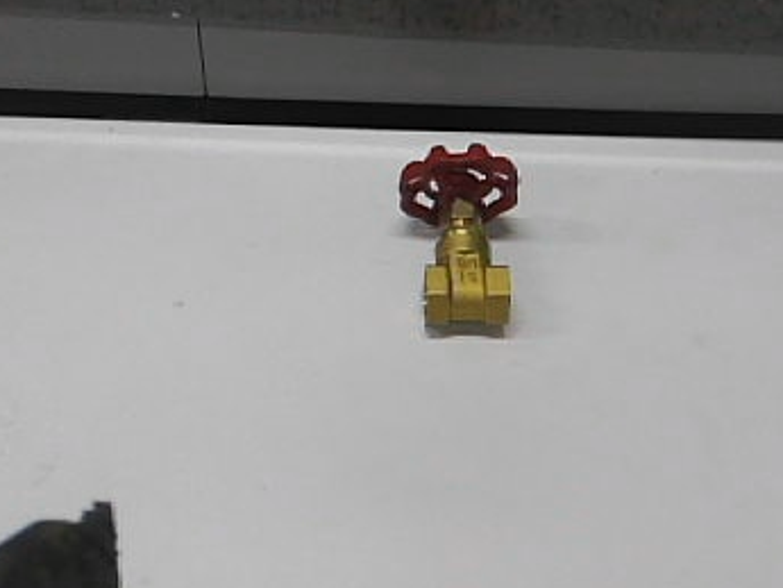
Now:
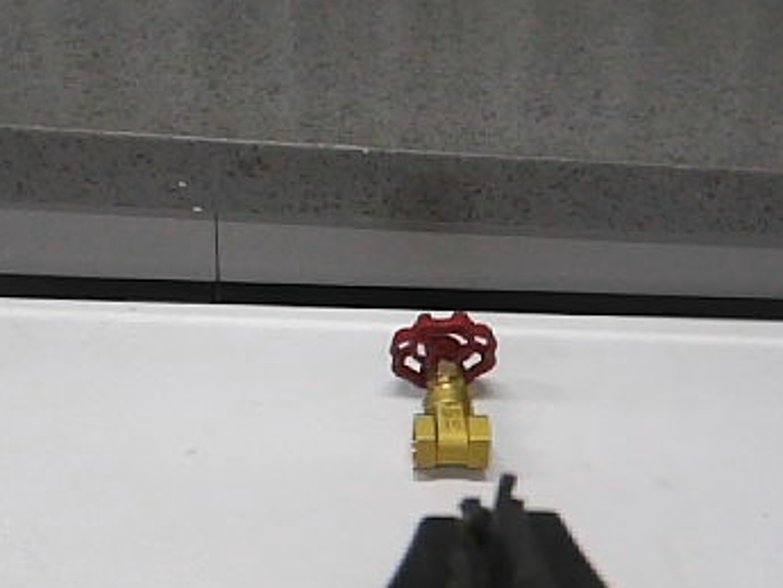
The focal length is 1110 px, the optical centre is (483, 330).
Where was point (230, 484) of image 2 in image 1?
[222, 341]
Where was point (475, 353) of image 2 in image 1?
[495, 188]
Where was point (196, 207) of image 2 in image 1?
[173, 12]
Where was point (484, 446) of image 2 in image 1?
[503, 301]
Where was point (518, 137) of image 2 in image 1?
out of view
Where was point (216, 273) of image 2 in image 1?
[202, 87]
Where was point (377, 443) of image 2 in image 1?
[385, 292]
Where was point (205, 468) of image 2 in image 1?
[194, 322]
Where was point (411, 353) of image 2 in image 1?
[423, 188]
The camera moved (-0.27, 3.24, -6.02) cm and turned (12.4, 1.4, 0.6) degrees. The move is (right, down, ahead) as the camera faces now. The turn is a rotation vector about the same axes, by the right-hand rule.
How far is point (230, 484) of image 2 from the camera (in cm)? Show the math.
Match in image 1: (222, 341)
Lens distortion: small
Corrected for the turn = (222, 341) rotated by (-12.4, -1.4, -0.6) degrees = (187, 589)
Shift in y = 589 - 484 = 105 px
Pixels from centre = 589 - 330 = 259 px
Depth = (focal length * move down - pixels from centre * move ahead) / shift = (1110 * 3.24 - 259 * (-6.02)) / 105 = (3596.4 - (-1559.18)) / 105 = 5155.58 / 105 = 49.1 cm
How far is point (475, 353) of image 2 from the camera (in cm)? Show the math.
Match in image 1: (495, 188)
Lens distortion: small
Corrected for the turn = (495, 188) rotated by (-12.4, -1.4, -0.6) degrees = (468, 429)
Shift in y = 429 - 353 = 76 px
Pixels from centre = 429 - 330 = 99 px
Depth = (focal length * move down - pixels from centre * move ahead) / shift = (1110 * 3.24 - 99 * (-6.02)) / 76 = (3596.4 - (-595.98)) / 76 = 4192.38 / 76 = 55.2 cm
